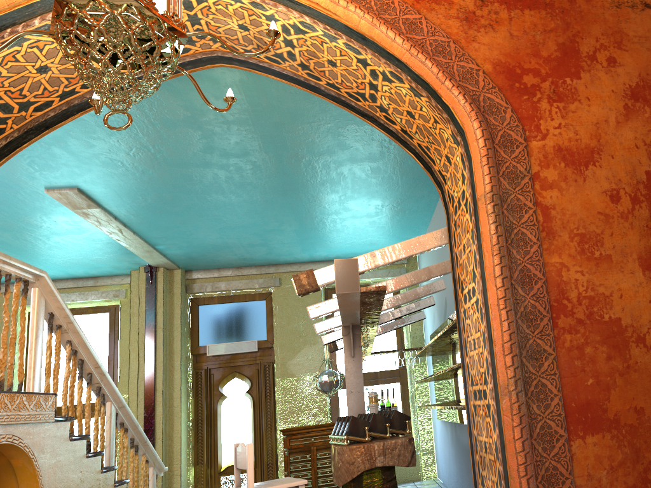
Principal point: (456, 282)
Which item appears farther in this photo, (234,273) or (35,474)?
(234,273)

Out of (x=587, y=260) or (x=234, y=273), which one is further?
(x=234, y=273)

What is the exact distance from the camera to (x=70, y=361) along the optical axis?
556cm

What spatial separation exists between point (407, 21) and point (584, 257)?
75.5 inches

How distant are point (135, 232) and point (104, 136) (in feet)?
10.1

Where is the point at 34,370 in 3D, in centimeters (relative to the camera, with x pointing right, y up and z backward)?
(-380, -80, -490)

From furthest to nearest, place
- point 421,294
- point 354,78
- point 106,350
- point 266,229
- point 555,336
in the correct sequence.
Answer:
point 106,350 > point 266,229 > point 421,294 > point 354,78 > point 555,336

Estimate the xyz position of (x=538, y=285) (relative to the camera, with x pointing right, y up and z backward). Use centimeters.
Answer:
(50, -2, -327)

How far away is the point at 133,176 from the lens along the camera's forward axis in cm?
631

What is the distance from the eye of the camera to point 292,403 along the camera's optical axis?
10242 mm

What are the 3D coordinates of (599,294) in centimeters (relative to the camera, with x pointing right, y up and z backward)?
(89, -7, -334)

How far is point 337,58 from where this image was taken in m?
3.90

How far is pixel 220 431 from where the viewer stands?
10.1 m

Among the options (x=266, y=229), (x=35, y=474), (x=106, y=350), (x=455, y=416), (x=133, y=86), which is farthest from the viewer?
(x=106, y=350)

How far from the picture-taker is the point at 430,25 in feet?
11.6

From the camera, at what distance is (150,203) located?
7.12 m

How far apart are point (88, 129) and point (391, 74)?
3.47m

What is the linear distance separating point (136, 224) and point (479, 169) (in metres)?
6.49

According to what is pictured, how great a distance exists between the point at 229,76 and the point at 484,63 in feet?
8.08

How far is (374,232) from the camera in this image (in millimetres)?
9461

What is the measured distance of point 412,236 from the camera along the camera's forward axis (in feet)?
32.6

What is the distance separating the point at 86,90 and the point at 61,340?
112 inches

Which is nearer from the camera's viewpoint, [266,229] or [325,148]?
[325,148]
